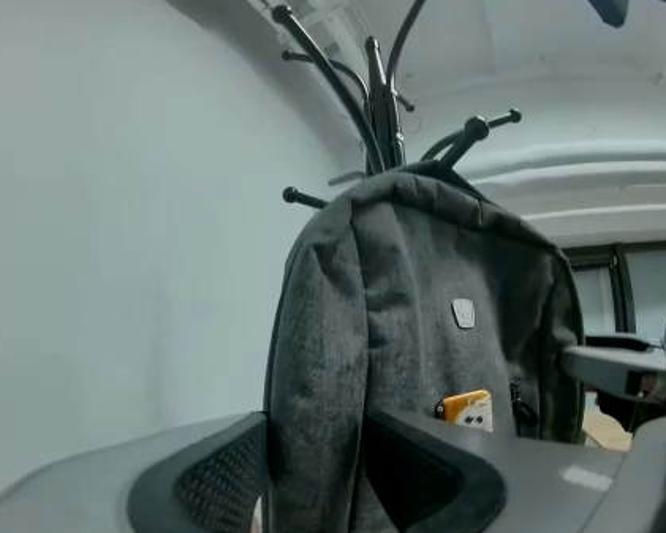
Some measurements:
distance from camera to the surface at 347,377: 9.7 cm.
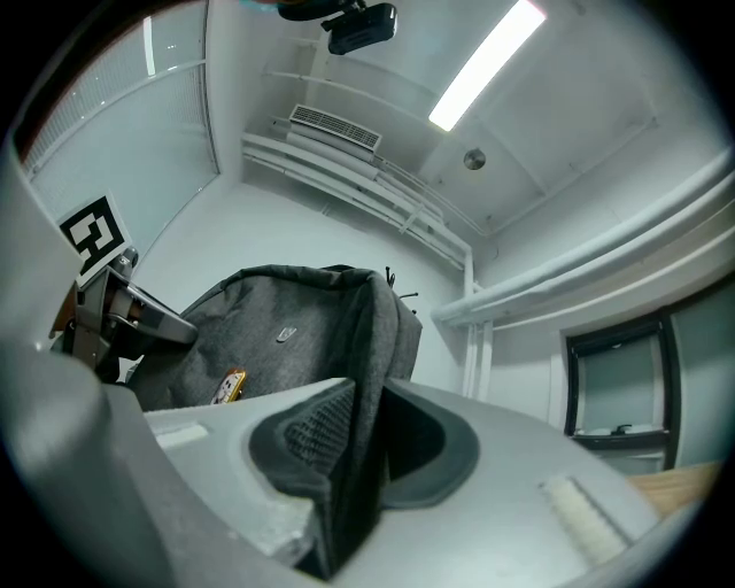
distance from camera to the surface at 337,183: 153.3 cm.
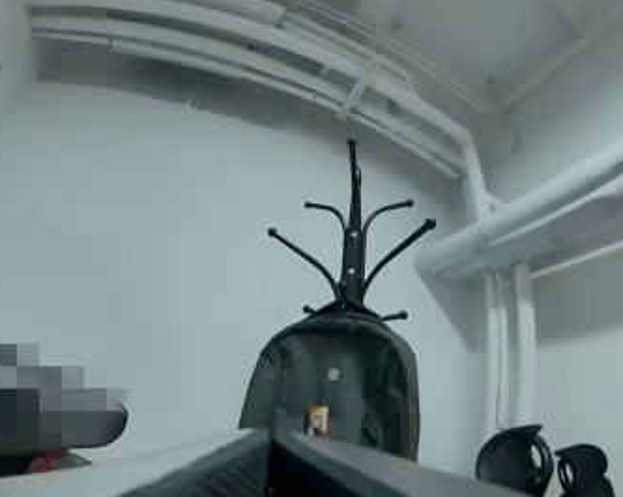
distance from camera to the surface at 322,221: 158.9 cm.
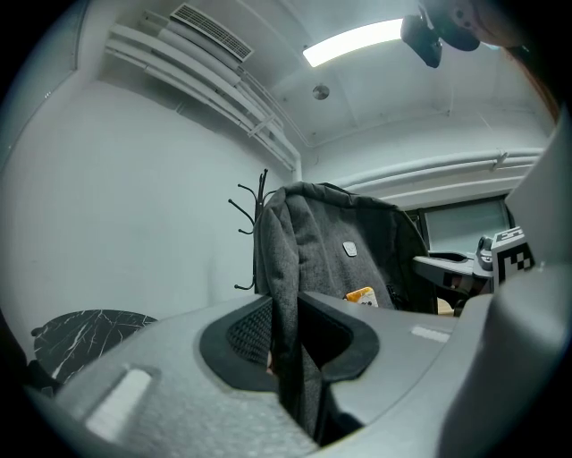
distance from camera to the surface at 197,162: 116.0 cm.
